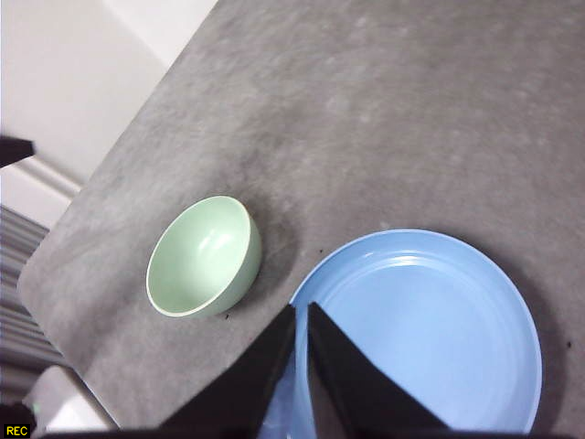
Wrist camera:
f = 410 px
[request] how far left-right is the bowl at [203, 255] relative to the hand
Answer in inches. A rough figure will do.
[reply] 4 inches left
